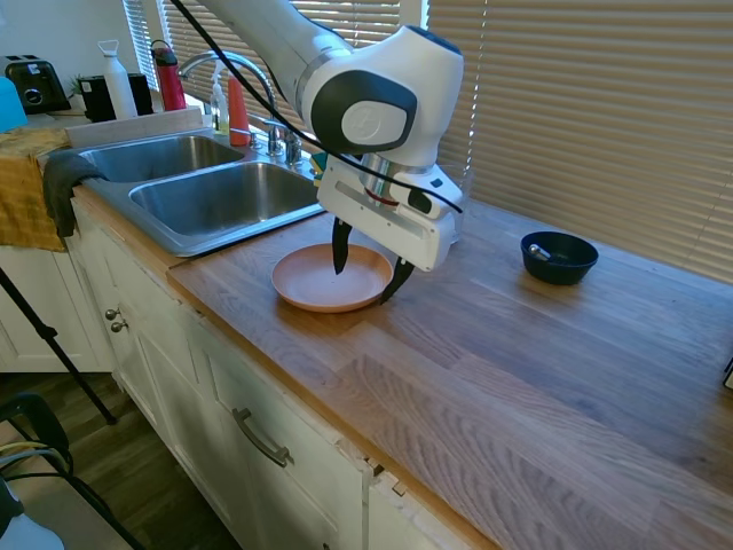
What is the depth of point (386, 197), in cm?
54.8
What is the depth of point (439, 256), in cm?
54.6
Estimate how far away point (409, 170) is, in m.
0.512
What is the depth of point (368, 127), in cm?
44.1
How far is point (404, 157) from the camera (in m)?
0.503
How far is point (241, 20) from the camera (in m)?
0.445
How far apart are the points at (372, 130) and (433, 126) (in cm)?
7.9
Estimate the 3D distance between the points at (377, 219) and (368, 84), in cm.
19.5
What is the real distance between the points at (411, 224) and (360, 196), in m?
0.081
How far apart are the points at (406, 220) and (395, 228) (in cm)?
1.9
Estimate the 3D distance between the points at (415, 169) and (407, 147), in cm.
2.8
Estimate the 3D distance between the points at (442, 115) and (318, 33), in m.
0.157
